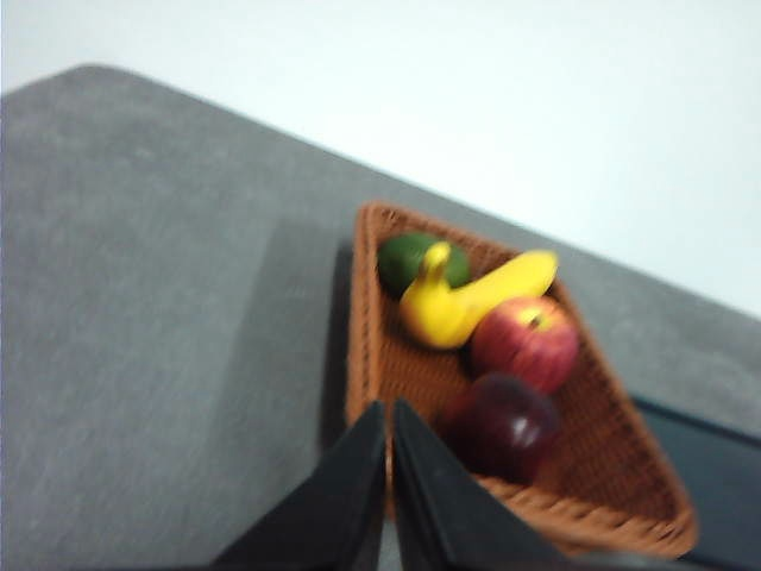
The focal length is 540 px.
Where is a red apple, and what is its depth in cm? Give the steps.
Pixel: (526, 340)
Edges: (478, 325), (577, 354)
Apparent size = √((577 − 478)² + (354 − 325)²) = 103 px
True size ≈ 6.9 cm
Distance = focal length × true size / apparent size = 540 × 6.9 / 103 = 36.2 cm
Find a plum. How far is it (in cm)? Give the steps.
Pixel: (505, 424)
Edges: (459, 400), (546, 459)
Apparent size = √((546 − 459)² + (459 − 400)²) = 105 px
True size ≈ 5.4 cm
Distance = focal length × true size / apparent size = 540 × 5.4 / 105 = 27.8 cm
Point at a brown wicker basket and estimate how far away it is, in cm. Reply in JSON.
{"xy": [618, 501], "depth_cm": 31.3}
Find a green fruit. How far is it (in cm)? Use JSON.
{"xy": [410, 257], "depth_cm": 42.2}
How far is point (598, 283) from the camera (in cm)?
72.6
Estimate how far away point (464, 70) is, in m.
0.675
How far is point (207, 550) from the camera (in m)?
0.233
